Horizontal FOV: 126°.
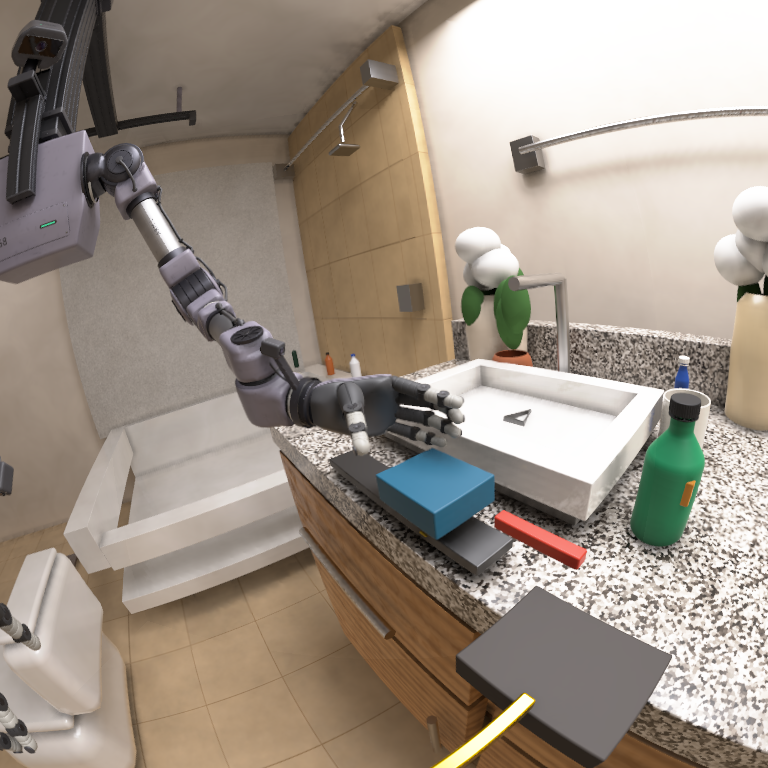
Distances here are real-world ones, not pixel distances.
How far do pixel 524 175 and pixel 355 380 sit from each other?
3.676 feet

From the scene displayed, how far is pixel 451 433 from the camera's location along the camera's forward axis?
0.389 m

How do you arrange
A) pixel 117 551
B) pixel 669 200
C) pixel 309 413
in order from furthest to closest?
1. pixel 117 551
2. pixel 669 200
3. pixel 309 413

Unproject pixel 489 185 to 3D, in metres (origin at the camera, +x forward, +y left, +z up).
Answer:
(1.184, -0.415, 0.781)

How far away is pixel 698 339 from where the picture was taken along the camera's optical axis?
523mm

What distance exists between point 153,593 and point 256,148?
303.1cm

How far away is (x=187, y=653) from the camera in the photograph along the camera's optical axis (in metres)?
0.971

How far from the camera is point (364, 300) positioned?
209.1 centimetres

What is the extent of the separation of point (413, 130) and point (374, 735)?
2.329 m

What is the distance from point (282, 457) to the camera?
820 millimetres

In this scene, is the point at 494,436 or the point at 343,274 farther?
the point at 343,274

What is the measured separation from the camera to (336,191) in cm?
200.0

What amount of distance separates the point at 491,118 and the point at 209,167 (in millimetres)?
2047

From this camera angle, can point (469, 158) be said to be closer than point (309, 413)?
No

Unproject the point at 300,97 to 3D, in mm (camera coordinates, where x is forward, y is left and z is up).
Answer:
(1810, 579, 1986)

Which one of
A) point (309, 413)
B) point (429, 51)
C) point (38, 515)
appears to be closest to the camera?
point (309, 413)

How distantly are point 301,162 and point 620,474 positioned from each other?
2816mm

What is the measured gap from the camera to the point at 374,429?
0.432 m

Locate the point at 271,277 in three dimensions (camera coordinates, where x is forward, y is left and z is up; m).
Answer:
(2.471, 0.850, 0.804)

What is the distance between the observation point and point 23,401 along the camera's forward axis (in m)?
1.584

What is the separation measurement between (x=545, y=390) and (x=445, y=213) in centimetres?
111.2

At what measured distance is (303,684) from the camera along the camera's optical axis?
0.883m

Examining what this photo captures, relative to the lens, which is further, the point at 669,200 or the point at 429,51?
the point at 429,51
